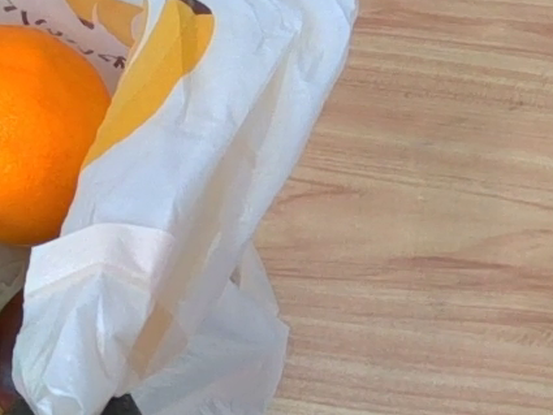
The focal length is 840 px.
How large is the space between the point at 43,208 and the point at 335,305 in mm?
124

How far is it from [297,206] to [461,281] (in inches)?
2.64

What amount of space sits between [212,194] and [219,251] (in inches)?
0.39

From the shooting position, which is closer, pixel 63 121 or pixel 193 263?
pixel 193 263

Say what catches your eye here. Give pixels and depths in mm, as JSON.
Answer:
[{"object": "bag", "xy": [169, 264], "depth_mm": 116}]

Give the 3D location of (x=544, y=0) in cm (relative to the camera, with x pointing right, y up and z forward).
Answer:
(9.7, 7.7, 35.8)

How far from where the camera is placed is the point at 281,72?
0.142m

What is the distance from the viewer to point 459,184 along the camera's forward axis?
34.6cm

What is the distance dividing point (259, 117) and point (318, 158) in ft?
0.691

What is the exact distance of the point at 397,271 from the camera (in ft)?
1.113

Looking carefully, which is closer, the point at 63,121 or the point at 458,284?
the point at 63,121

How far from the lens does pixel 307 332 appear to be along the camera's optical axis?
33.4 cm

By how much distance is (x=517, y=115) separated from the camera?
1.151 ft

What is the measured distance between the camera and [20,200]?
26.4 centimetres

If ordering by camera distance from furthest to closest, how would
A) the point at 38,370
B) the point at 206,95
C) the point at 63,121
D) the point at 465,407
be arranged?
the point at 465,407 → the point at 63,121 → the point at 206,95 → the point at 38,370

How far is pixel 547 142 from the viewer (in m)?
0.349

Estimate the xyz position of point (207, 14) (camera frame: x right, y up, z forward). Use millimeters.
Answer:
(-12, 31, 140)

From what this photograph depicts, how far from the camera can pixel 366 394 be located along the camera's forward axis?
331 mm
